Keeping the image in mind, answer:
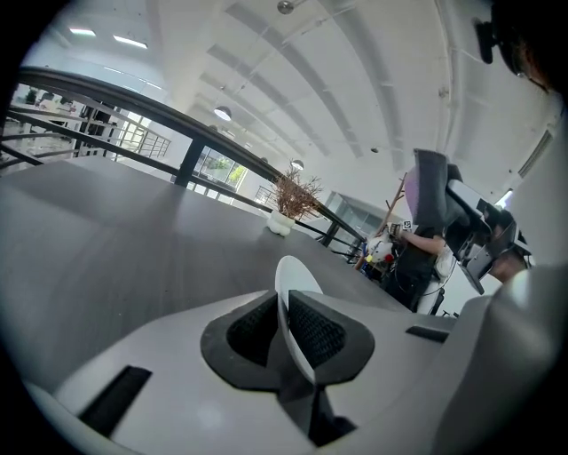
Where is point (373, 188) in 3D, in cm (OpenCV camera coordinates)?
(299.5, -118.5, 392.4)

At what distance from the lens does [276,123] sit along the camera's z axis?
4.666 m

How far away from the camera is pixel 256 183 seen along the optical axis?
778.1 centimetres

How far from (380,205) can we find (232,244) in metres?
4.751

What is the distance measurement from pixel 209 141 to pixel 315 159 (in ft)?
19.748

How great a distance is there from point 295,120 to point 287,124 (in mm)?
628

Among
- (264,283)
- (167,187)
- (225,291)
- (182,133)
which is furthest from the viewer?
(182,133)

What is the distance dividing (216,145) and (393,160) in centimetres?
463.2

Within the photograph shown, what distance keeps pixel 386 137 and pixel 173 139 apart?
7.926 m

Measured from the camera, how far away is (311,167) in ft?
18.855

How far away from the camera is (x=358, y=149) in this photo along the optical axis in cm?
390.0

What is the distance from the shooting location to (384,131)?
2.333 m

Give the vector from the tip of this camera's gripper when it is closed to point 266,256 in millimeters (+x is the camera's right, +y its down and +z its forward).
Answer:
(-47, 22, 200)

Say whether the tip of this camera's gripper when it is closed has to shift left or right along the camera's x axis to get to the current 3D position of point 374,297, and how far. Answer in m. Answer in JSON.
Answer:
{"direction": "right", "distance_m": 0.327}

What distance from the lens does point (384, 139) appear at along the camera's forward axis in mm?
2667

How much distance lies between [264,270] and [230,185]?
805.6cm

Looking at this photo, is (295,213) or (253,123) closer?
(295,213)

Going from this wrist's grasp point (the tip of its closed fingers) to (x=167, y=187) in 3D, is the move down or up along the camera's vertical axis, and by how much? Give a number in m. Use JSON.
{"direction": "up", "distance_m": 0.175}

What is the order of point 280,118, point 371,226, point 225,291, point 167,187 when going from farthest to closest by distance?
point 371,226
point 280,118
point 167,187
point 225,291

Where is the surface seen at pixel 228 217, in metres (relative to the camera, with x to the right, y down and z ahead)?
(-0.179, -0.023, 0.420)

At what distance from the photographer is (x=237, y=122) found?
4944 millimetres

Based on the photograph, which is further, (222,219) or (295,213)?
(295,213)

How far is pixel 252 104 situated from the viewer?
12.855 ft

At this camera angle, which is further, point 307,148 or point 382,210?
point 307,148

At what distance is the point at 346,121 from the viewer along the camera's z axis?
306.6 centimetres

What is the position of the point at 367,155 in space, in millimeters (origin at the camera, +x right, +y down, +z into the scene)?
(2896, -2346, 3874)

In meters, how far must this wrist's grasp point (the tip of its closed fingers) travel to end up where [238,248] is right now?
0.195
